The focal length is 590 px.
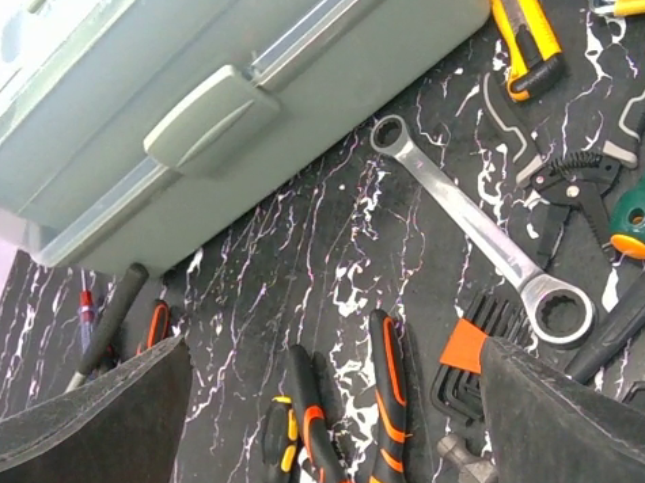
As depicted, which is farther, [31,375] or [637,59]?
[31,375]

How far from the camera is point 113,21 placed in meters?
0.36

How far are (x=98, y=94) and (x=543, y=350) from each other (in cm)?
32.4

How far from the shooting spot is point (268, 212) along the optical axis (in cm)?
52.6

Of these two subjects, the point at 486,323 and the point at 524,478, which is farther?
the point at 486,323

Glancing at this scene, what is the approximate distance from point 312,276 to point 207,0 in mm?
211

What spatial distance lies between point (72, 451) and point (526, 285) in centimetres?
30.8

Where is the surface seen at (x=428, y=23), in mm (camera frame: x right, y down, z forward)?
(75, -153, 420)

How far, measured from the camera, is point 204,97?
39.5 cm

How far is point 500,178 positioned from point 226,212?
237 millimetres

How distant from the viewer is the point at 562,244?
35.3 cm

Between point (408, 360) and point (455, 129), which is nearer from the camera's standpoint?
point (408, 360)

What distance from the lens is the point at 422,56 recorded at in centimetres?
44.4

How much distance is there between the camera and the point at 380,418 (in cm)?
36.2

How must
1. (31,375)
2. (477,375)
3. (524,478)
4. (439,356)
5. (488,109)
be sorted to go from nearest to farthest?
(524,478), (477,375), (439,356), (488,109), (31,375)

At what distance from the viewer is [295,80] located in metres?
0.42

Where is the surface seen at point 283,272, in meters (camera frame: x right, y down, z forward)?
(-0.032, 0.026, 0.489)

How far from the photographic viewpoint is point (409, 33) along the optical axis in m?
0.42

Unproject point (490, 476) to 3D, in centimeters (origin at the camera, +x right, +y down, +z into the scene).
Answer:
(9.3, 13.0, 31.6)

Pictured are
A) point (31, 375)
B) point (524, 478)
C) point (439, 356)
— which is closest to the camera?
point (524, 478)

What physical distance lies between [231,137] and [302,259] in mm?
114

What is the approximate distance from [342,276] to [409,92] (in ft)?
0.51

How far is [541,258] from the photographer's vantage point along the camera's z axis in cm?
35.4
